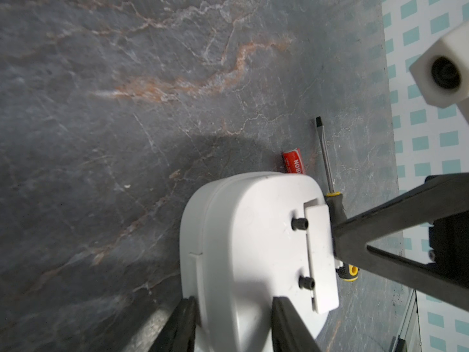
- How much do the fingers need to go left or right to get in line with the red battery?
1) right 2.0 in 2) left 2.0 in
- 1)
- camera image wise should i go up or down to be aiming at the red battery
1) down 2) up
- 2)
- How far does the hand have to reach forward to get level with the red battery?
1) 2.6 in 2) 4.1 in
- 2)
